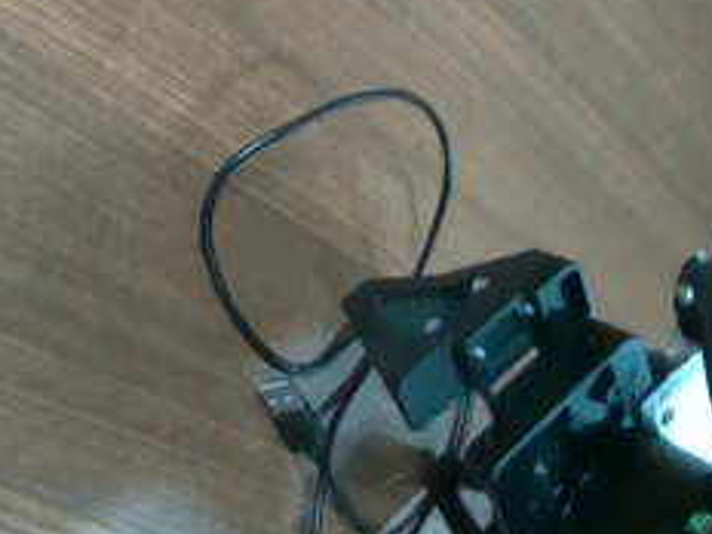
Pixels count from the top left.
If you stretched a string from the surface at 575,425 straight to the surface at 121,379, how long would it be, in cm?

Somewhere around 14 centimetres.

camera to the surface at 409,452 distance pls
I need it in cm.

It's about 41 centimetres away.

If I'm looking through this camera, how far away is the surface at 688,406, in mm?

That's 321 millimetres.

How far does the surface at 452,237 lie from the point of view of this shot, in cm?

44 centimetres or so.

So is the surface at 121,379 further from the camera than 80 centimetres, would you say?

No

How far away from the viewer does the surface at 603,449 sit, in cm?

Depth: 29 centimetres.

